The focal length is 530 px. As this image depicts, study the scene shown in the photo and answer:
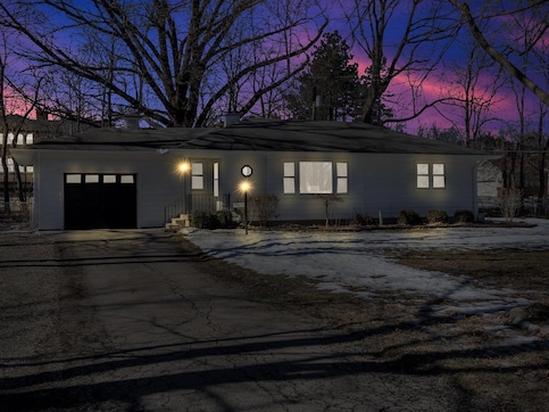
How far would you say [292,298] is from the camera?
28.3 feet

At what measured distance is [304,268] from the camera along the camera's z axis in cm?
1169

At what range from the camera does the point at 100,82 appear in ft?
95.0

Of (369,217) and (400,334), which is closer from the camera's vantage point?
(400,334)

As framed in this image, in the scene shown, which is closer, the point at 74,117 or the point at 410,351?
the point at 410,351

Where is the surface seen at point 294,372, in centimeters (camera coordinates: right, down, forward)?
(19, 154, 493)

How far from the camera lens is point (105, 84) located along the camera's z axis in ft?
93.6

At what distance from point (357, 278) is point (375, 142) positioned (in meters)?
16.0

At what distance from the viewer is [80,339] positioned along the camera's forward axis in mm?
6044

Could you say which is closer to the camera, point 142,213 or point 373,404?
point 373,404

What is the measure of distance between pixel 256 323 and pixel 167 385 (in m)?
2.44

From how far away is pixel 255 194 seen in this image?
22.7 metres

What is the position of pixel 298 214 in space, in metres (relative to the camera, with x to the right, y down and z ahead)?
(1.04, 0.37, 23.29)

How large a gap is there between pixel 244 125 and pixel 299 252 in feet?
44.5

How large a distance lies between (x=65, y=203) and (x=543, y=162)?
134 feet

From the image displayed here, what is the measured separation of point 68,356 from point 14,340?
1.07m

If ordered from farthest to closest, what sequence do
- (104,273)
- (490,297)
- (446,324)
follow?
(104,273) → (490,297) → (446,324)

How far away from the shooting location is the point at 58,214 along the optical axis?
21337 mm

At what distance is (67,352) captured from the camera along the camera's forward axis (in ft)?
18.2

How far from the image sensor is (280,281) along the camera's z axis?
33.3 feet

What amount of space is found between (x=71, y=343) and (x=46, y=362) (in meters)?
0.68

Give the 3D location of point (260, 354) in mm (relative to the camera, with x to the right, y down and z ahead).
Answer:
(-141, 1528, 5495)

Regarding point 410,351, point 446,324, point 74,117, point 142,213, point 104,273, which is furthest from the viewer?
point 74,117
